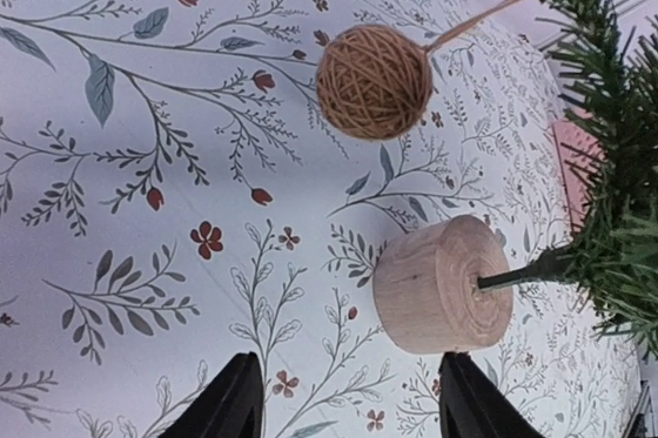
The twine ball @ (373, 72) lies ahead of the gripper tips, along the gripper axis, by 12.2 centimetres.
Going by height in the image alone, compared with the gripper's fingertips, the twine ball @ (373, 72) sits higher.
